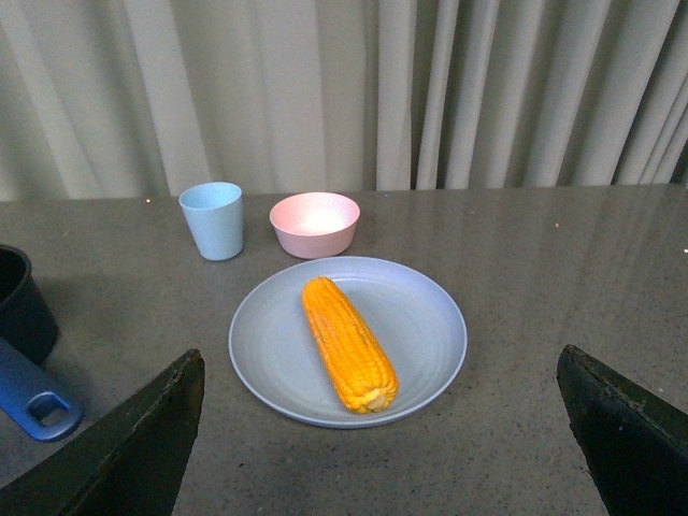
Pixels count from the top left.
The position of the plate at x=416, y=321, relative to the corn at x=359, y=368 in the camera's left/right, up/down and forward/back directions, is 0.063 m to the right, 0.023 m up and 0.102 m forward.
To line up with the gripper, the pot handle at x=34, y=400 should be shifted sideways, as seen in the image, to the right.
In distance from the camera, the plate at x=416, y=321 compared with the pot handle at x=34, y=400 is farther.
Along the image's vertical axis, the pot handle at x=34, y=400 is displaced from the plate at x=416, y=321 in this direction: down.
